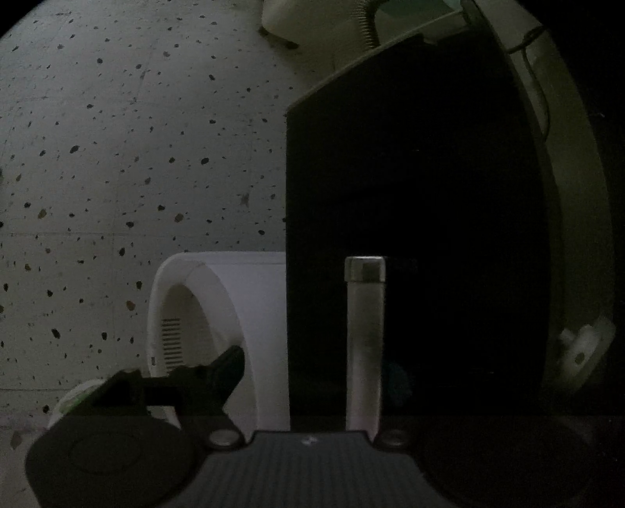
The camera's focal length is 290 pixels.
> Report the depth value at the spot at [172, 192]. Tell me briefly.
It's 54.2 cm away.
> Find the depth of the spot at [240, 181]. Tell me briefly.
The depth is 63.3 cm.
> Depth estimate for the spot at [72, 337], please. Tell me briefly.
Roughly 41.6 cm.
> Which is further off, the spot at [331, 100] or the spot at [81, 193]? Tell me briefly.
The spot at [81, 193] is farther.
